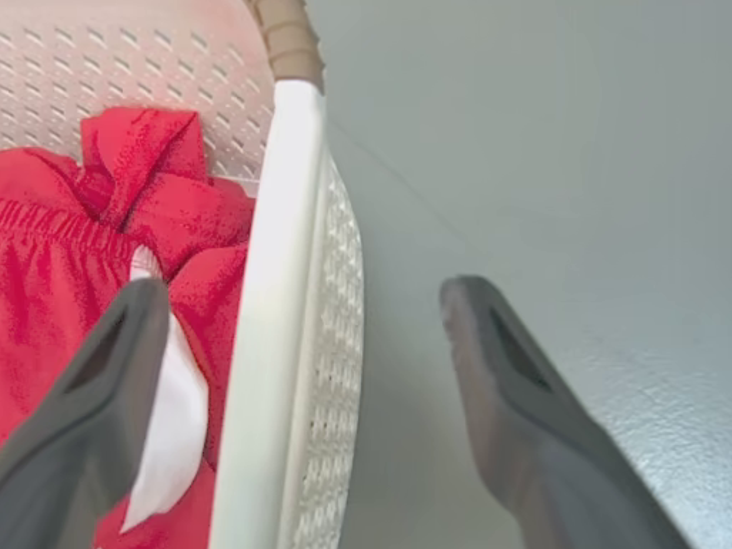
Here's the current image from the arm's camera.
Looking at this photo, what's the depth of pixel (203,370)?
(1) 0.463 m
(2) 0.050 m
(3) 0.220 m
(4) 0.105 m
(3)
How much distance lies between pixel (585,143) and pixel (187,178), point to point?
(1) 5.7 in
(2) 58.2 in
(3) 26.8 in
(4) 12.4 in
(1)
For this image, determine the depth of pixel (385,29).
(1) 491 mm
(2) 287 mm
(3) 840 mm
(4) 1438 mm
(2)
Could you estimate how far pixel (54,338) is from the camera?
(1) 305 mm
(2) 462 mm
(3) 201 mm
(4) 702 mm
(3)
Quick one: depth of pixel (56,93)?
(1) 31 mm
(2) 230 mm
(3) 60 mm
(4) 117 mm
(2)
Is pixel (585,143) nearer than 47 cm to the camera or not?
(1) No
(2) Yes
(2)
